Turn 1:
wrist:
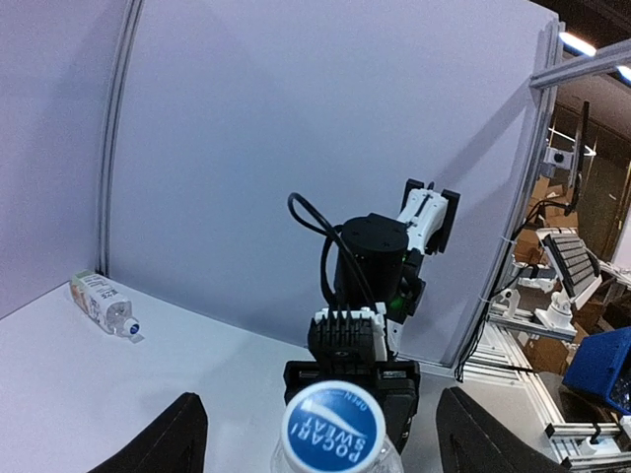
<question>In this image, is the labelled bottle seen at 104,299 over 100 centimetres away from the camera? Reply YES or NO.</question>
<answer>NO</answer>
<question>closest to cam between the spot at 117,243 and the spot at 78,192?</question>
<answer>The spot at 78,192</answer>
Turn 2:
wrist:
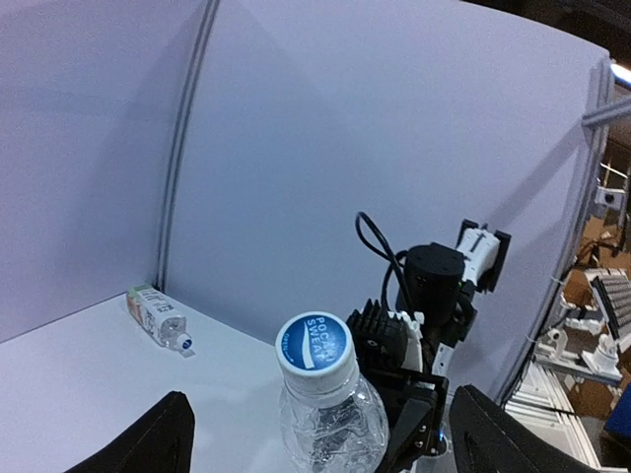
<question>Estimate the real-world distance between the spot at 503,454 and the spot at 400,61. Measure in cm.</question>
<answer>74.7 centimetres</answer>
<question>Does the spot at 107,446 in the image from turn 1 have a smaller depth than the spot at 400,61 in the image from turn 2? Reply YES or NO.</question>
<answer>YES</answer>
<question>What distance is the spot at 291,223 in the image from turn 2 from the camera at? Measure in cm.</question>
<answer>78.9 centimetres</answer>
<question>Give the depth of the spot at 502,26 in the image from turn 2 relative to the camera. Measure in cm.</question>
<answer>56.9 centimetres</answer>
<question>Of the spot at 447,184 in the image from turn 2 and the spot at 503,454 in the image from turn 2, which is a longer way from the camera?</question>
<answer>The spot at 447,184 in the image from turn 2</answer>
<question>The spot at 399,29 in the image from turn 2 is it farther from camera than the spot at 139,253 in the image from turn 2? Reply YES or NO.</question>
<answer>NO</answer>
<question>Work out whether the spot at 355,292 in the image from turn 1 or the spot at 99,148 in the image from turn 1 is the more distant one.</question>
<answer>The spot at 99,148 in the image from turn 1</answer>
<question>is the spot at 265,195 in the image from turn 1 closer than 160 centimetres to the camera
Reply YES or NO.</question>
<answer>YES</answer>
